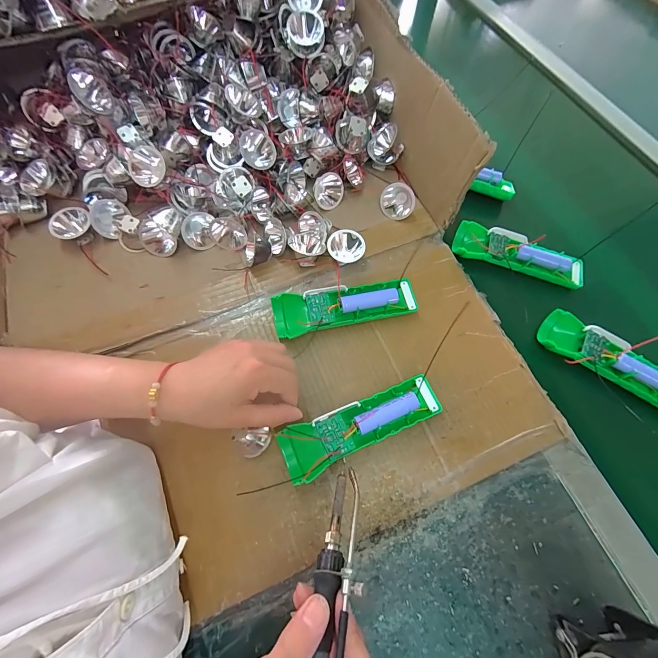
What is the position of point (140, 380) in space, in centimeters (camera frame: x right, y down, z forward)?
(-14.4, 3.9, 24.8)

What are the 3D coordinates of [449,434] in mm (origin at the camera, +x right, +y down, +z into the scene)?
(122, 106, 327)

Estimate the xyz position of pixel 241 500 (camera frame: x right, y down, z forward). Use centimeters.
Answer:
(-8.2, 16.0, 30.4)

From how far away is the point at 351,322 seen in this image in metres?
0.358

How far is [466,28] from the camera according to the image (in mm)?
1008

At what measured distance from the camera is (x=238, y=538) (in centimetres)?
29.1

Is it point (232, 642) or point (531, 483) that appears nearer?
point (232, 642)

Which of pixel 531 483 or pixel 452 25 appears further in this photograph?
pixel 452 25

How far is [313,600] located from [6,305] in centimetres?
39.4

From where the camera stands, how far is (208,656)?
0.262 meters

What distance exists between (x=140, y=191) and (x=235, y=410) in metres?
0.307

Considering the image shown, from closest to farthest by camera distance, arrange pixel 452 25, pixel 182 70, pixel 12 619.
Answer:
pixel 12 619
pixel 182 70
pixel 452 25

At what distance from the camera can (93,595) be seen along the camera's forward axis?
18.3 cm

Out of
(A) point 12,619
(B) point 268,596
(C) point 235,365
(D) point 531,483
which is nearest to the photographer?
(A) point 12,619

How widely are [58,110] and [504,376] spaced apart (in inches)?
22.27

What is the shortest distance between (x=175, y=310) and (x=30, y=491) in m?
0.207

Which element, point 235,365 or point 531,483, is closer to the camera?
point 235,365

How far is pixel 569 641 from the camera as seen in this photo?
252mm

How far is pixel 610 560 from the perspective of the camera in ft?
0.940

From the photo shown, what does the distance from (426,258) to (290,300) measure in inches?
7.06

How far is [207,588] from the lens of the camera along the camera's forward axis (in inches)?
10.81

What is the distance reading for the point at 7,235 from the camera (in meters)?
0.365

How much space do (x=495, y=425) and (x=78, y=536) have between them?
350 mm
